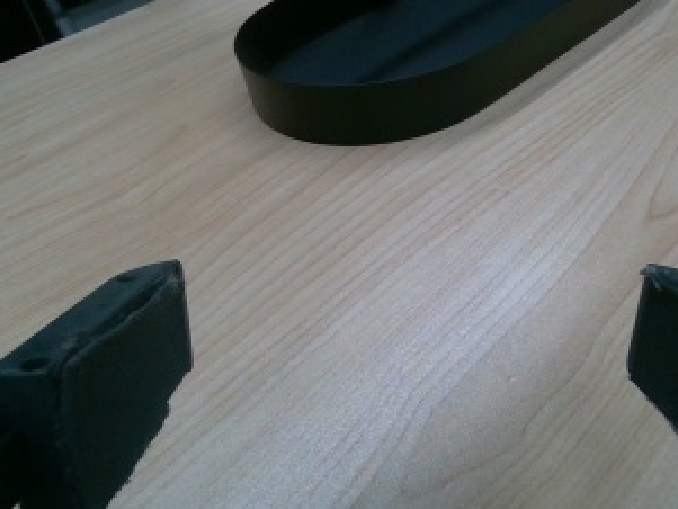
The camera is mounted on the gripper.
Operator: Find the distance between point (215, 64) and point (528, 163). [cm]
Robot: 23.1 centimetres
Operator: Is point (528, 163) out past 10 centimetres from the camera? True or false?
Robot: true
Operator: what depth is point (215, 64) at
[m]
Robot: 0.337 metres
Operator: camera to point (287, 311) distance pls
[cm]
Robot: 17.4 centimetres
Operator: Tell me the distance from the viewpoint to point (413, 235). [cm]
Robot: 18.8 centimetres
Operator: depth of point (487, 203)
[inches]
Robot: 7.5 inches
